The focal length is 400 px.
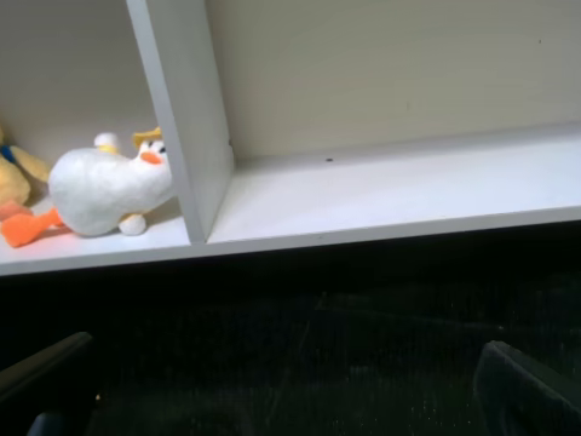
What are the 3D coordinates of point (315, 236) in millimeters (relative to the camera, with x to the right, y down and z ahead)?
(19, 15, 312)

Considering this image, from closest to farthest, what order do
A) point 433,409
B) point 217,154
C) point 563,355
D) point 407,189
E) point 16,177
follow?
1. point 433,409
2. point 563,355
3. point 407,189
4. point 217,154
5. point 16,177

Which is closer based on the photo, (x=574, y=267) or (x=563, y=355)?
(x=563, y=355)

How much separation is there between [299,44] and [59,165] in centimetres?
26.1

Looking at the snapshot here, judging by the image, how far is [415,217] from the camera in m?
0.313

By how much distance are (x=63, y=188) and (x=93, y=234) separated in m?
0.046

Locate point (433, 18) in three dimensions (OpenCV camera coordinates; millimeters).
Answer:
(146, -203, 405)

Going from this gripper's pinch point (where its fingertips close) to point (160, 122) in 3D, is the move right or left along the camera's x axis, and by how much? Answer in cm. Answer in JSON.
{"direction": "left", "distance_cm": 9.4}

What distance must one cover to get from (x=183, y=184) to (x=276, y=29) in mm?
212

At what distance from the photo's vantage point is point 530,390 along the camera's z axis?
77 millimetres

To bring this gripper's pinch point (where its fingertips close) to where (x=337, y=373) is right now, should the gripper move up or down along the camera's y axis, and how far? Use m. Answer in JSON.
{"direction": "down", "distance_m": 0.086}

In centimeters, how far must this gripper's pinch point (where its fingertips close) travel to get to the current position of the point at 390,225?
22.4

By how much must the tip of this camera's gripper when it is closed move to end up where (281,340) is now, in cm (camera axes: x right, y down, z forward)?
(-0.7, 7.2, 23.5)

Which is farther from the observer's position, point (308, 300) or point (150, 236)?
point (308, 300)

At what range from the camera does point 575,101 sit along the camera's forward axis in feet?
1.438

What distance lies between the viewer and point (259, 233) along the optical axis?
12.59 inches

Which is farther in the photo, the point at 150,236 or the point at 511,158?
the point at 511,158

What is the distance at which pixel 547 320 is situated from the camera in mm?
314

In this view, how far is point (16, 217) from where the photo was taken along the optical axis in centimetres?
35.4

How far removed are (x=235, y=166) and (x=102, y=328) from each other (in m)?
0.219

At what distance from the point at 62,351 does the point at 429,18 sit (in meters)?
0.440

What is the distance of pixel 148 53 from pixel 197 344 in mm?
235

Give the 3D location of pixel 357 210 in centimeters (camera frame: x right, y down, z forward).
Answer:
(5.7, -0.7, 33.6)

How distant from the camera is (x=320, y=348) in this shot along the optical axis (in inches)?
12.67

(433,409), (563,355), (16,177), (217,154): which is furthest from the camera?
(16,177)

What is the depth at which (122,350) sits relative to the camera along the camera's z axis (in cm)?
34.9

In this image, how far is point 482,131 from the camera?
0.455 meters
